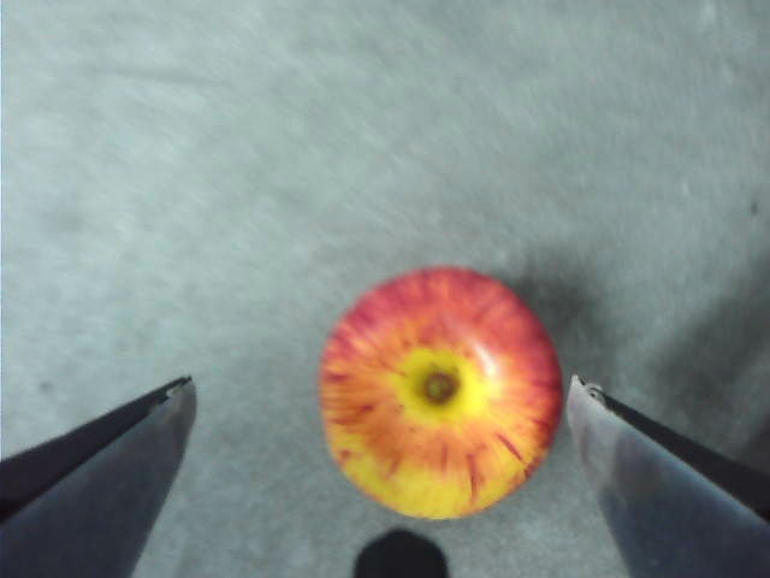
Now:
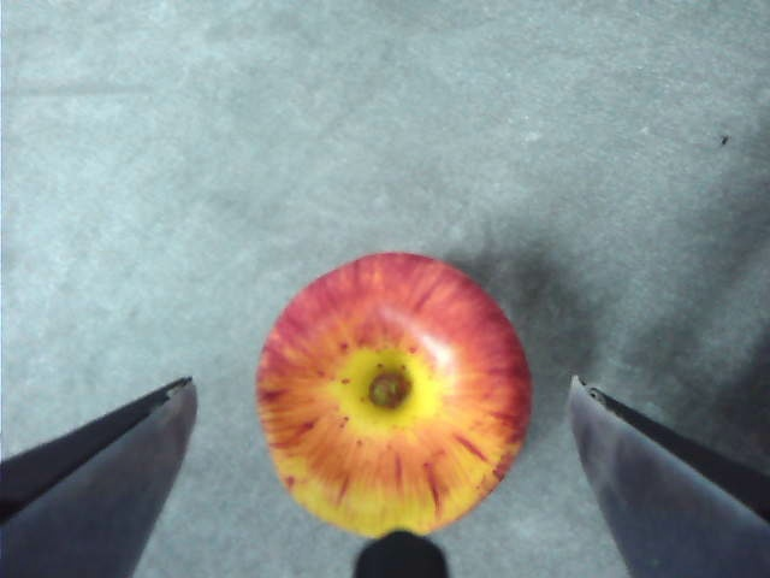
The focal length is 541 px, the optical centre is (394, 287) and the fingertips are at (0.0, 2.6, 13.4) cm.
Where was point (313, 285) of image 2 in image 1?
[384, 287]
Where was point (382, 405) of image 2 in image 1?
[433, 399]
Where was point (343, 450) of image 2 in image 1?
[397, 433]
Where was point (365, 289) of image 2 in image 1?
[431, 297]
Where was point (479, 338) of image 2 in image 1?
[527, 353]
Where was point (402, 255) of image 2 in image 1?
[466, 272]
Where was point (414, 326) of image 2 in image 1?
[471, 335]
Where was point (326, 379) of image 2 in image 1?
[387, 370]
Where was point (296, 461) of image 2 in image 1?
[354, 437]
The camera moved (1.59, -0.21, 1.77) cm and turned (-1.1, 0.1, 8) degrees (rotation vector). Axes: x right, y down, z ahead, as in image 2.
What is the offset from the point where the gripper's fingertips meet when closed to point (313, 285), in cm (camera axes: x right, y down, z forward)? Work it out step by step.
Match in image 1: (384, 287)
Lens distortion: small
Corrected for the turn = (384, 287) rotated by (1.1, -0.1, -8) degrees = (382, 278)
Shift in x = 382 - 313 = 69 px
Pixels from centre = 382 - 394 = -12 px
Depth = (focal length · move right - pixels from centre · move ahead) / shift = (541 · 1.59 - (-12) · 1.77) / 69 = (860.19 - (-21.24)) / 69 = 881.43 / 69 = 12.8 cm
Right of the camera = (x - centre x) · depth / focal length = (313 - 394) · 12.8 / 541 = -1.9 cm
Down from the camera = (y - centre y) · depth / focal length = (285 - 287) · 12.8 / 541 = 0.0 cm
Offset = (right, down, depth) - fingertips = (-1.9, 0.0, 12.8) - (0.0, 2.6, 13.4) = (-1.9, -2.6, -0.6) cm
Between the fingers? no
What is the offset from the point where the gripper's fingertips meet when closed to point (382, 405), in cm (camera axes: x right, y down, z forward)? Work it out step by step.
Match in image 1: (433, 399)
Lens distortion: small
Corrected for the turn = (433, 399) rotated by (1.1, -0.1, -8) degrees = (446, 382)
Shift in x = 446 - 382 = 64 px
Pixels from centre = 446 - 394 = 52 px
Depth = (focal length · move right - pixels from centre · move ahead) / shift = (541 · 1.59 - 52 · 1.77) / 64 = (860.19 - 92.04) / 64 = 768.15 / 64 = 12.0 cm
Right of the camera = (x - centre x) · depth / focal length = (382 - 394) · 12.0 / 541 = -0.3 cm
Down from the camera = (y - centre y) · depth / focal length = (405 - 287) · 12.0 / 541 = 2.6 cm
Offset = (right, down, depth) - fingertips = (-0.3, 2.6, 12.0) - (0.0, 2.6, 13.4) = (-0.3, 0.0, -1.4) cm
Between the fingers? yes
